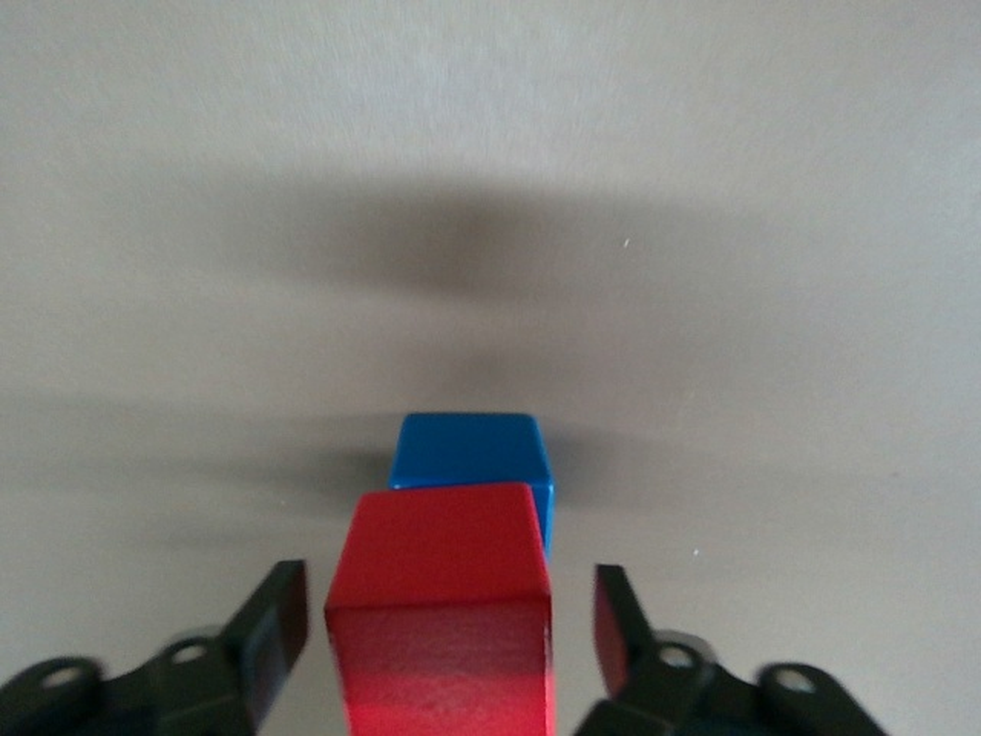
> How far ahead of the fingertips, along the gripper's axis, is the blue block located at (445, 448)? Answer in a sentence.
Depth-wise, along the approach, the blue block located at (445, 448) lies in front of the fingers by 33 mm.
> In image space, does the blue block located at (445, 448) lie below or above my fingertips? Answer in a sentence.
The blue block located at (445, 448) appears above the fingertips in the picture.
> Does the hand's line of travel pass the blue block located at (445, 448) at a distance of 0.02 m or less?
no
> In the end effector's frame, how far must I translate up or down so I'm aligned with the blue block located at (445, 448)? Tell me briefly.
The gripper should go 31 mm up.
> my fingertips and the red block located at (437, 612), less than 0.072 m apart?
yes
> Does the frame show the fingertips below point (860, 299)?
Yes.
